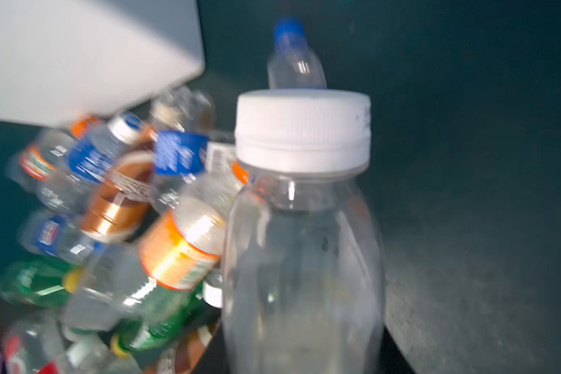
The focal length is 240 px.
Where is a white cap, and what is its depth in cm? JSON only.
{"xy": [125, 124], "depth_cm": 29.5}
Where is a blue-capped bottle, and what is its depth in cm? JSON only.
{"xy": [65, 192], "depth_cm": 31.5}
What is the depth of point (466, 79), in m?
0.204
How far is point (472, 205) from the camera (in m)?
0.195
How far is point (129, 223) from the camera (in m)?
0.285
